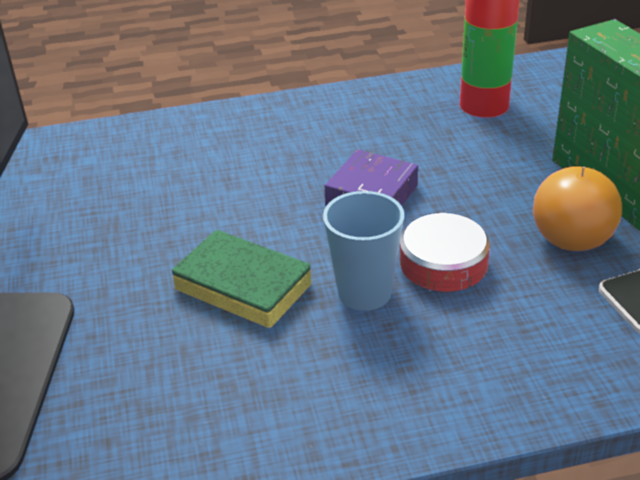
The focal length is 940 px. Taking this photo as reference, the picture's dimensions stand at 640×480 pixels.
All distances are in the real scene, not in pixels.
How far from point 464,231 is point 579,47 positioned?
0.744 feet

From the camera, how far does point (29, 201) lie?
1.03 metres

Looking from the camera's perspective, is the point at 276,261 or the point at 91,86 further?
the point at 91,86

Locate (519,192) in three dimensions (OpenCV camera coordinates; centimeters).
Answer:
(21.3, -5.1, 100.5)

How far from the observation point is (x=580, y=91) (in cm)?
96.5

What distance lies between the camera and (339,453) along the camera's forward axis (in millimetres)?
741

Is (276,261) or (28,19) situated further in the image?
(28,19)

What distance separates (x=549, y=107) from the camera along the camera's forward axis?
3.739 feet

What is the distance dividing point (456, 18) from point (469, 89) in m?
2.32

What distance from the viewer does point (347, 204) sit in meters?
0.86

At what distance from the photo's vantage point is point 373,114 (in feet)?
3.75

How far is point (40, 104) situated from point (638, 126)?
2410 mm

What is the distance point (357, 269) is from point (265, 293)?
0.09 meters

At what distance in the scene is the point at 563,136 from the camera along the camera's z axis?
39.97 inches

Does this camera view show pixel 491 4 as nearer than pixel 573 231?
No

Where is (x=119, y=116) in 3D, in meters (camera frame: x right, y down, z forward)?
(-0.248, -0.153, 1.164)

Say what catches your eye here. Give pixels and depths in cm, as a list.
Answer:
- cup (367, 256): 81.9 cm
- sponge (242, 277): 87.4 cm

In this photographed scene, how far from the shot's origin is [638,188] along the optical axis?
926 mm
